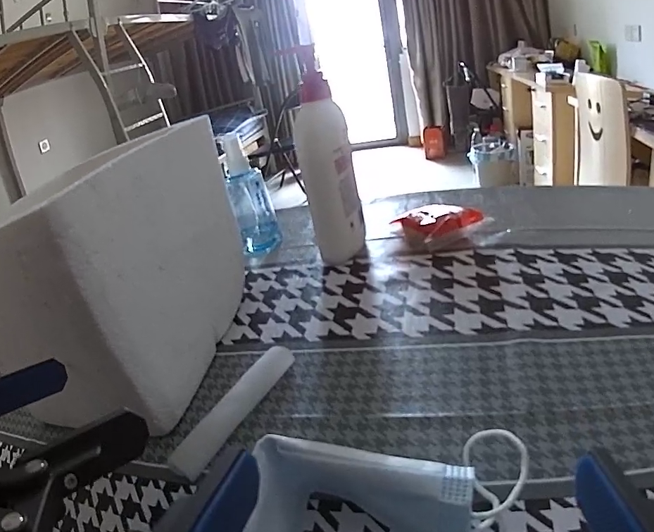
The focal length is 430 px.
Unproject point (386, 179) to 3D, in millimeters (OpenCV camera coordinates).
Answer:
(410, -625, 3042)

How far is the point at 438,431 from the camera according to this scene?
0.673 ft

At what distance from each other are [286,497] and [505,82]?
2817mm

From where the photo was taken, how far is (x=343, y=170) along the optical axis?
1.206ft

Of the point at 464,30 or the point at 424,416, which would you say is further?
the point at 464,30

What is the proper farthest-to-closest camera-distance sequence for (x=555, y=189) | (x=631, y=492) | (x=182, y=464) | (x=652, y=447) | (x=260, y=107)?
(x=260, y=107)
(x=555, y=189)
(x=182, y=464)
(x=652, y=447)
(x=631, y=492)

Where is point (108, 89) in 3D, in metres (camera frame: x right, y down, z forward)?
(-1.005, -0.807, 1.645)

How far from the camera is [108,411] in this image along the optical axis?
24.7 centimetres

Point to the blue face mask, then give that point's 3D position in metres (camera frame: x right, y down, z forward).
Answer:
(346, 490), at (0.005, 0.094, 0.166)

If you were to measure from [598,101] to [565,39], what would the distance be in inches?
89.39

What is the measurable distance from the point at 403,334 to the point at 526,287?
10.3 centimetres

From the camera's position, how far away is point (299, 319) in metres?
0.330

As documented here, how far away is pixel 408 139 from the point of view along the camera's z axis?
3.792 meters

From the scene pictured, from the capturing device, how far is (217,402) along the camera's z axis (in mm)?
267

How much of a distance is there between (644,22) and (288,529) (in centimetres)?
227.7

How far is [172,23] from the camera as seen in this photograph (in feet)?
7.783

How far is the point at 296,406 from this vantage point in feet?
0.813

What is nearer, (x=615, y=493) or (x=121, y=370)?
(x=615, y=493)
